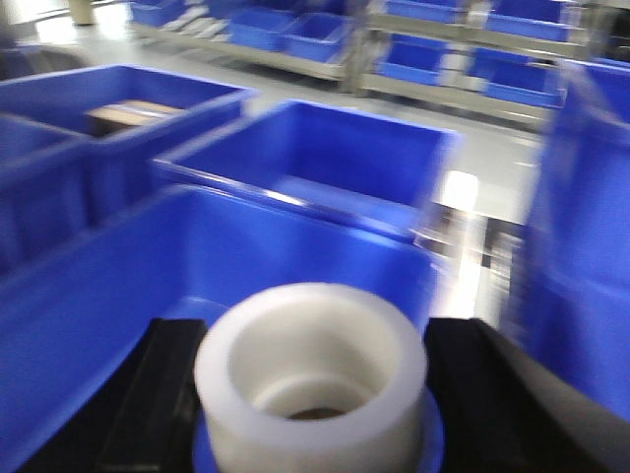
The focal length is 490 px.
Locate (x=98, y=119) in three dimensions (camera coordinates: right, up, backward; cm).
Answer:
(-43.5, 20.5, -100.6)

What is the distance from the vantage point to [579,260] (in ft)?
1.701

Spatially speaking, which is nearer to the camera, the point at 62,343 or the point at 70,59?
the point at 62,343

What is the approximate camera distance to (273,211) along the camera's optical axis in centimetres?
58.3

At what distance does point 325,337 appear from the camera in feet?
0.392

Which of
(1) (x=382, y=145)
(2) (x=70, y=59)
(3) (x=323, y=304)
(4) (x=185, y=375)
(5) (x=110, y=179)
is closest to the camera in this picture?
(4) (x=185, y=375)

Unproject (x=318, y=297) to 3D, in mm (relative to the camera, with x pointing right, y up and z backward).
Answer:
(2, -19, -119)

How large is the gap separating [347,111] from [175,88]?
1.284ft

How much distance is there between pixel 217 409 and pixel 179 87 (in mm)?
1056

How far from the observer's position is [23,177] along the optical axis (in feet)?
1.836

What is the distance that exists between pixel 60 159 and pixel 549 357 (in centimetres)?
60.8

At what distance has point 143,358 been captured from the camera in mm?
100

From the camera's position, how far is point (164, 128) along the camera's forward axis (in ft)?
2.572

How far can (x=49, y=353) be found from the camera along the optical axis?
44.8 cm

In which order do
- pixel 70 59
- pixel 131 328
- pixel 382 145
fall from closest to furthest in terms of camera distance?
pixel 131 328 → pixel 382 145 → pixel 70 59

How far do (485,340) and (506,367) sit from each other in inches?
0.45

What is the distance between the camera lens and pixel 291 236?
1.938ft

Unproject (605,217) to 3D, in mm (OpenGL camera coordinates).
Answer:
(299, 2, -500)

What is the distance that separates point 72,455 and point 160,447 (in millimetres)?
13

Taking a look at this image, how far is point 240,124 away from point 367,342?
29.58 inches

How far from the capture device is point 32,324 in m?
0.425

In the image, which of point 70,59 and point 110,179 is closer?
point 110,179

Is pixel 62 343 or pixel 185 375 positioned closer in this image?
pixel 185 375
